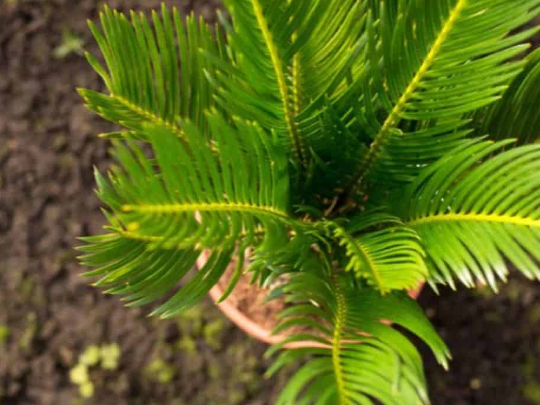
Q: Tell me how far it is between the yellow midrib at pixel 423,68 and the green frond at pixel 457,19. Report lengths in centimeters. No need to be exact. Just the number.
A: 4
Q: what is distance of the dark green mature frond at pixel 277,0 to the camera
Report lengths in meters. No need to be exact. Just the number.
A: 0.66
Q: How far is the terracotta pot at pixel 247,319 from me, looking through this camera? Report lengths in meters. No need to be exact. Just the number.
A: 0.89
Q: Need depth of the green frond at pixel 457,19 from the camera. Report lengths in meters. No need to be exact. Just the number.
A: 0.67
